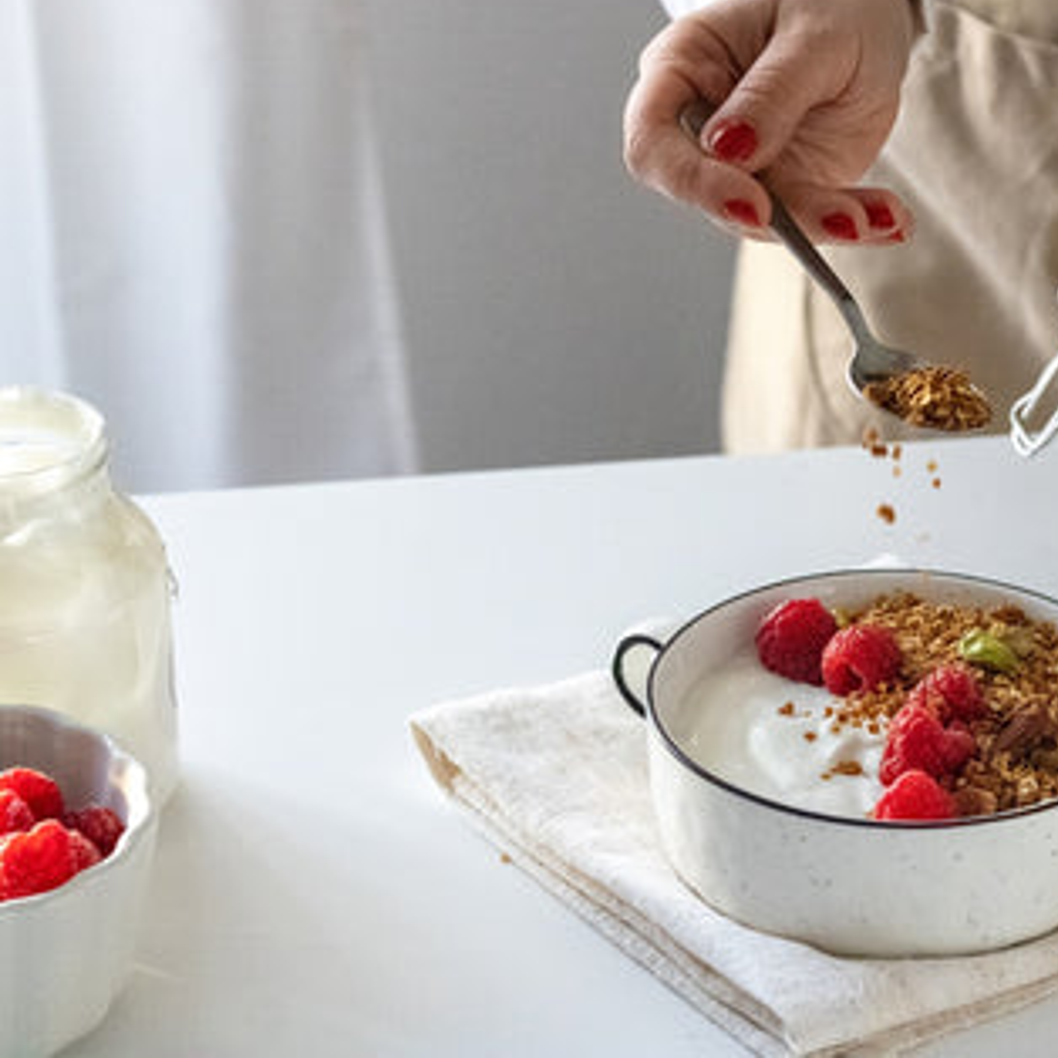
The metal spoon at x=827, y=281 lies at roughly 44.9 inches from the camera.
